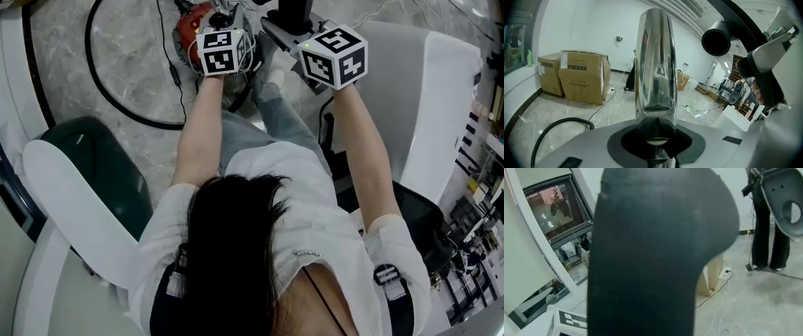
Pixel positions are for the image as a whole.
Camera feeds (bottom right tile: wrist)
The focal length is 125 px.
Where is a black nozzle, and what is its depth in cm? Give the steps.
Position in the image: (646, 271)
Edges: (593, 237), (709, 261)
Apparent span = √((709 - 593)² + (261 - 237)²) = 118 px
Actual span ≈ 5.5 cm
Distance from the camera = focal length × actual span / apparent span = 125 × 5.5 / 118 = 5.8 cm
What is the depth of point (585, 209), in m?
1.592
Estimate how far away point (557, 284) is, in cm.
138.2
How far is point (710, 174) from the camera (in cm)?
5.5
